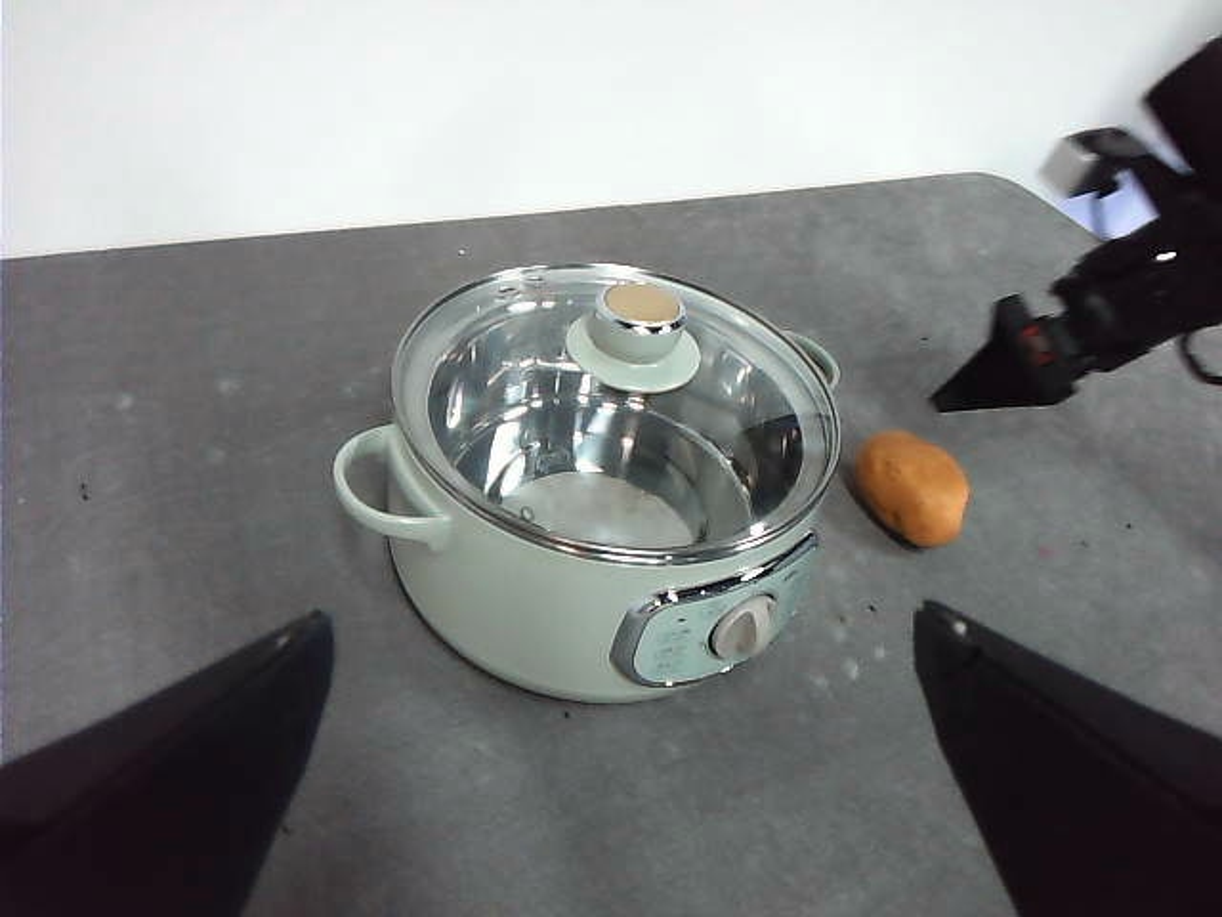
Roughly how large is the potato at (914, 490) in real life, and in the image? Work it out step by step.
Real size ≈ 8.3 cm
Edge pixels: (856, 461), (962, 514)
Apparent size = √((962 - 856)² + (514 - 461)²) = 119 px
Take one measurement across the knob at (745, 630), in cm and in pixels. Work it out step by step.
Real size ≈ 3.6 cm
Edge pixels: (714, 654), (772, 610)
Apparent size = √((772 - 714)² + (654 - 610)²) = 73 px
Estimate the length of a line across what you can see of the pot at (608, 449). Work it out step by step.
Real size ≈ 22.9 cm
Edge pixels: (394, 386), (806, 579)
Apparent size = √((806 - 394)² + (579 - 386)²) = 455 px
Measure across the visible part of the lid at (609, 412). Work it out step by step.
Real size ≈ 23.3 cm
Edge pixels: (397, 351), (829, 475)
Apparent size = √((829 - 397)² + (475 - 351)²) = 449 px
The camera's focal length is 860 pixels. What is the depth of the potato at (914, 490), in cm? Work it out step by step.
Distance from the camera = focal length · real size / apparent size = 860 · 8.3 / 119 = 60.0 cm
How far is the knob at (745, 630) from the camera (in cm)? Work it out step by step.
Distance from the camera = focal length · real size / apparent size = 860 · 3.6 / 73 = 42.4 cm
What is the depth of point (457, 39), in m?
0.728
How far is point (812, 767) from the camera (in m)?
0.475
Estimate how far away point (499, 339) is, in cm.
50.3
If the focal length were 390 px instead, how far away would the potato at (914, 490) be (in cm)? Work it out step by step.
Distance from the camera = focal length · real size / apparent size = 390 · 8.3 / 119 = 27.2 cm
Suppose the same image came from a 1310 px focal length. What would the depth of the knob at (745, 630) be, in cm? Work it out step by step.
Distance from the camera = focal length · real size / apparent size = 1310 · 3.6 / 73 = 64.6 cm
